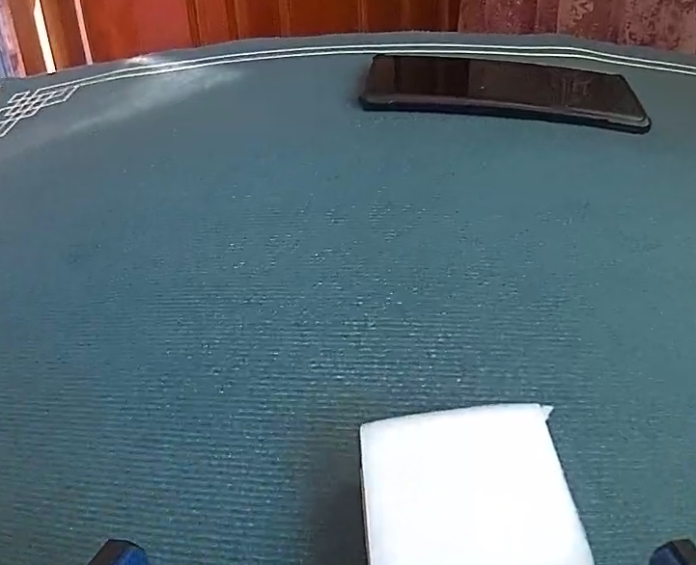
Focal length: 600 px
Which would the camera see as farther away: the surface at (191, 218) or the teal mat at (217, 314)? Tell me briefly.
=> Looks like the surface at (191, 218).
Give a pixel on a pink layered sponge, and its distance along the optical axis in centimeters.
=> I can't find the pink layered sponge in this picture.
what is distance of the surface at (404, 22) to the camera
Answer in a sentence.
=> I'd say 113.8 cm.
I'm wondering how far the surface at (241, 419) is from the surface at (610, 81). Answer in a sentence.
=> I get 31.0 cm.
